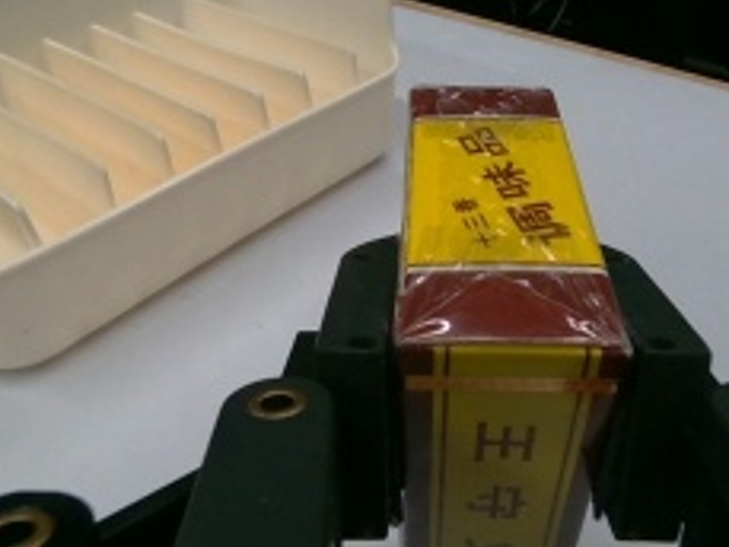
Prompt: Tell me the distance between the camera and pixel (603,90). Measure in millimeters. Tell me briefly.
Response: The depth of pixel (603,90) is 416 mm.

Prompt: Of the two, pixel (453,74) and pixel (383,195), which is closest to the camera? Answer in a sentence.
Response: Of pixel (453,74) and pixel (383,195), nearest the camera position is pixel (383,195).

Prompt: What depth does the camera see pixel (221,523) at (millimeters)? Tell me briefly.
Response: Pixel (221,523) has a depth from the camera of 57 mm.

Prompt: Could you check if pixel (450,186) is closer to the camera than 200 mm? Return a boolean.
Response: True

Prompt: Compare the depth of pixel (176,430) and pixel (514,383). Which is farther? Answer in a sentence.
Response: Between pixel (176,430) and pixel (514,383), the one lying at greater depth is pixel (176,430).

